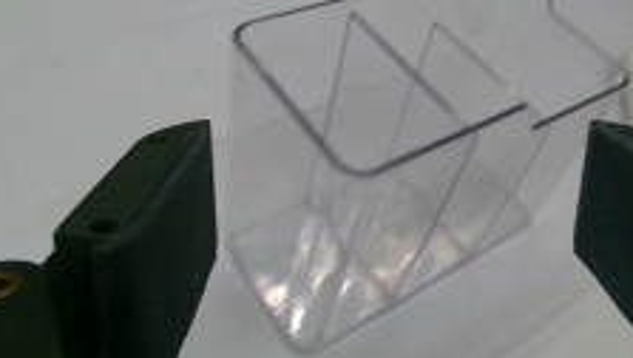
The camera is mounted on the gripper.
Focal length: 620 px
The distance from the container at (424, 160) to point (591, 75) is 10.0 centimetres.
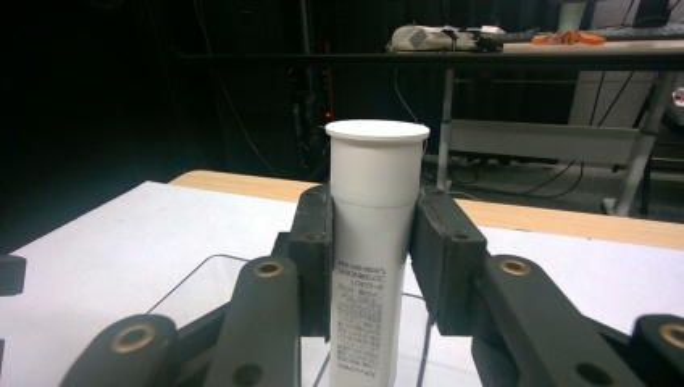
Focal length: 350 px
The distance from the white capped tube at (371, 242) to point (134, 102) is 134.9 centimetres.
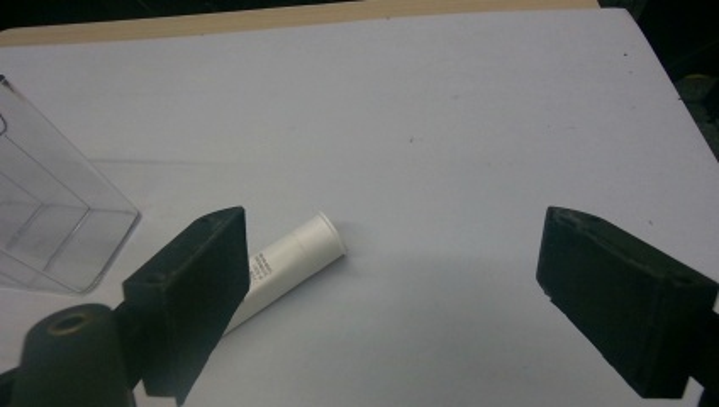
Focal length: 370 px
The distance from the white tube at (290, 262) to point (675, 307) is 14.1 centimetres.
